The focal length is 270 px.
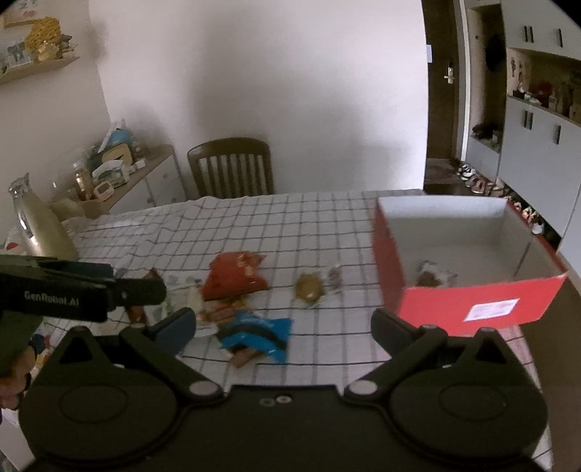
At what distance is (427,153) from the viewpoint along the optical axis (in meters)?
2.634

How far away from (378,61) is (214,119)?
0.817m

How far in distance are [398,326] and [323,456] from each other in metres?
0.074

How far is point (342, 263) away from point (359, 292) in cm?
7.5

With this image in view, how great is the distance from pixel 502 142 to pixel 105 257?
2.900 meters

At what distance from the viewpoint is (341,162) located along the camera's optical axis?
1.262 metres

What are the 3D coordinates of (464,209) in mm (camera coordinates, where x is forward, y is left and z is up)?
(407, -326, 69)

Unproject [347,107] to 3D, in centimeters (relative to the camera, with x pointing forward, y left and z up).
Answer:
(109.2, -28.5, 63.8)

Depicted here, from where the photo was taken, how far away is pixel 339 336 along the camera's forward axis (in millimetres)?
349

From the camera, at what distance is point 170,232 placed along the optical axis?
2.052 ft

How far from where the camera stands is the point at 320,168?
4.231 ft

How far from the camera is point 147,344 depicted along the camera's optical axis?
74mm

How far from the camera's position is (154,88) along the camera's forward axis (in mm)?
1059

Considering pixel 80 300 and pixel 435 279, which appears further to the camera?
pixel 435 279

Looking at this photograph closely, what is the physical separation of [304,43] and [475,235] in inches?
40.60

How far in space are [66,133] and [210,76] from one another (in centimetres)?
72.7

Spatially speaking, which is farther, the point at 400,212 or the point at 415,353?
the point at 400,212

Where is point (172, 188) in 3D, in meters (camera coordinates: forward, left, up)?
(1.244, 0.556, 0.295)

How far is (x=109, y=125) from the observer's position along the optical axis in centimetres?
114.3

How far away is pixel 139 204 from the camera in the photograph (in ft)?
3.212

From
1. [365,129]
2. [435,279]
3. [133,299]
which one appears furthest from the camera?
[365,129]

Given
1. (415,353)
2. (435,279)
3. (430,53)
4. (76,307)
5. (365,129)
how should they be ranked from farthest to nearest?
(430,53) → (365,129) → (435,279) → (76,307) → (415,353)

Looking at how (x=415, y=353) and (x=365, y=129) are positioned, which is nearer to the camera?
(x=415, y=353)
